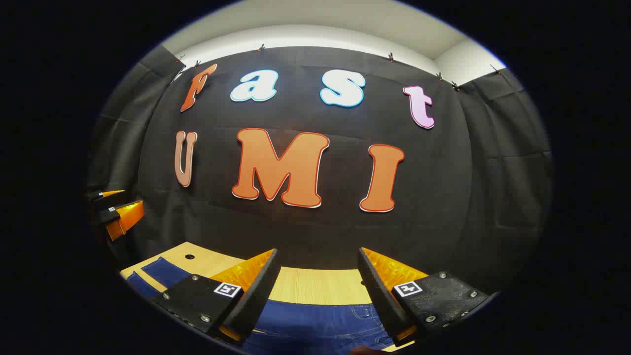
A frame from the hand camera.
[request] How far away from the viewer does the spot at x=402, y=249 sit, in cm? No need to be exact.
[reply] 63 cm
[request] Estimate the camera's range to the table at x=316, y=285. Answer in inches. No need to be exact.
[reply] 21 in
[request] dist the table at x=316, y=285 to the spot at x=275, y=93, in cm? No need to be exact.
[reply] 90 cm
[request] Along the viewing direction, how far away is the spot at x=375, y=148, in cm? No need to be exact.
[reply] 53 cm
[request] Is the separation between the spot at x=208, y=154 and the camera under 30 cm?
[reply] No
